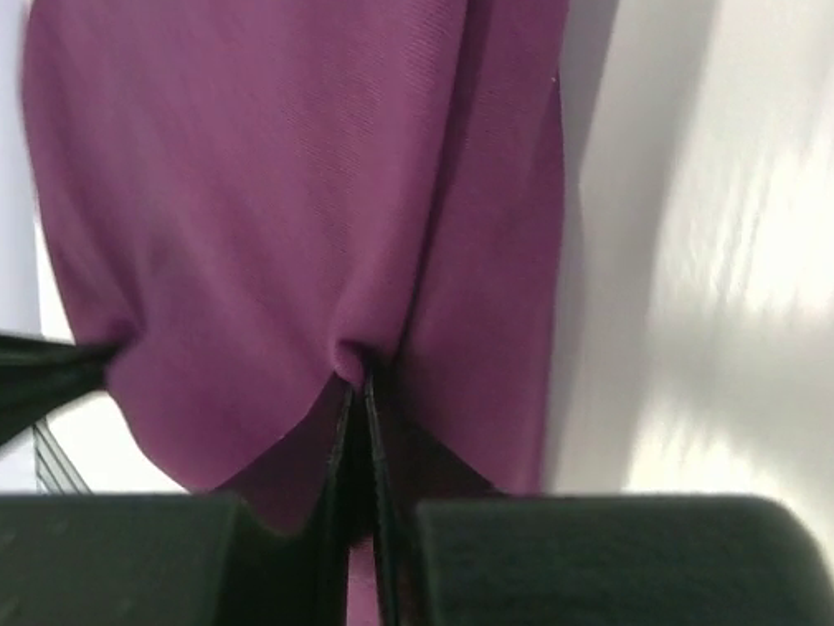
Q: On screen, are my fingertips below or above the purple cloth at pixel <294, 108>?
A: below
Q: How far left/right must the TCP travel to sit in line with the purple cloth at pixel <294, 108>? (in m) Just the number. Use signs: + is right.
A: -0.018
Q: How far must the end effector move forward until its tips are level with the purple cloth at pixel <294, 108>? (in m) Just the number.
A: 0.066
